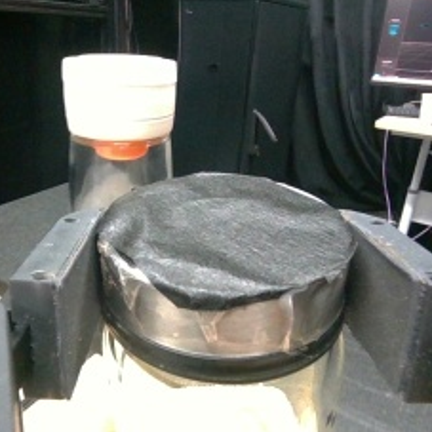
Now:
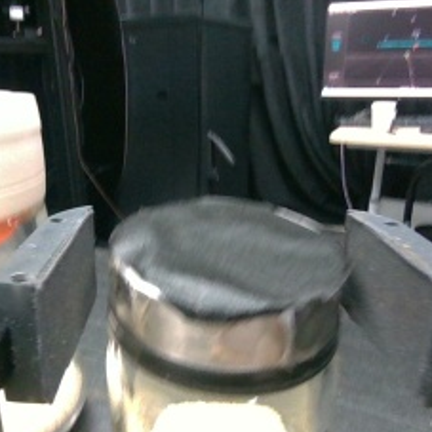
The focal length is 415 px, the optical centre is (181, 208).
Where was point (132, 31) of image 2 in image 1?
[189, 1]
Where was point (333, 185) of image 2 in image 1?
[373, 172]
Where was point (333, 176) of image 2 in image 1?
[374, 163]
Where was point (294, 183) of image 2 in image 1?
[333, 167]
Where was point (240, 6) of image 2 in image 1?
out of view
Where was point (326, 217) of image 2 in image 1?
[360, 204]
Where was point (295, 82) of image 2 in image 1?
[346, 66]
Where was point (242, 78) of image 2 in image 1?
[293, 57]
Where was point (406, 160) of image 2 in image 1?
out of view
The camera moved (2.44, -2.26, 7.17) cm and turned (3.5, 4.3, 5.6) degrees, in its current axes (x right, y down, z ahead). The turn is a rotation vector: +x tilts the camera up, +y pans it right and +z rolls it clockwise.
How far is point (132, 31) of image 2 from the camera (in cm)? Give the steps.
In image 1: (189, 1)
Lens distortion: small
Corrected for the turn = (189, 1) rotated by (-3.5, -4.3, -5.6) degrees = (140, 33)
Disparity in x = 140 − 132 = 8 px, too small to triangulate
Estimated depth ≈ 156.9 cm
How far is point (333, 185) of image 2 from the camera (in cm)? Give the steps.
In image 1: (373, 172)
Lens distortion: small
Corrected for the turn = (373, 172) rotated by (-3.5, -4.3, -5.6) degrees = (333, 182)
Disparity in y = 182 − 185 = -3 px, too small to triangulate
Estimated depth ≈ 210.7 cm
